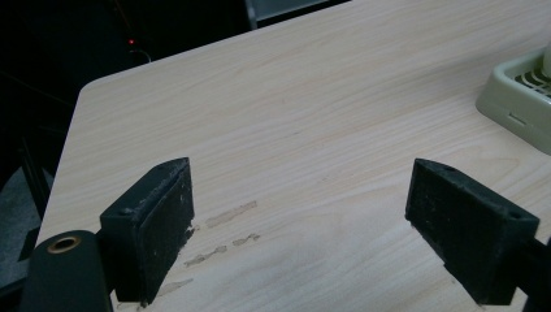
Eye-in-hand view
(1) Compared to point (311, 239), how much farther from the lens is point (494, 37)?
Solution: approx. 147 mm
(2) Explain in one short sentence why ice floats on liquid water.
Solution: Ice is less dense than liquid water because its molecules spread out into an open crystal structure as it freezes.
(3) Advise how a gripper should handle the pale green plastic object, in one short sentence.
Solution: Grip it gently by its raised side wall and keep it level while lifting.
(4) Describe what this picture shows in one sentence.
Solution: Two black gripper fingers are held open over a light wood-grain tabletop with some worn marks, with part of a pale green slotted plastic object at the right edge and a dark area beyond the table.
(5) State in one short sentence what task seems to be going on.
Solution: The open gripper is over a mostly bare table holding nothing, so the exact task isn't clear.
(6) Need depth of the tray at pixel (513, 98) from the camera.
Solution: approx. 206 mm
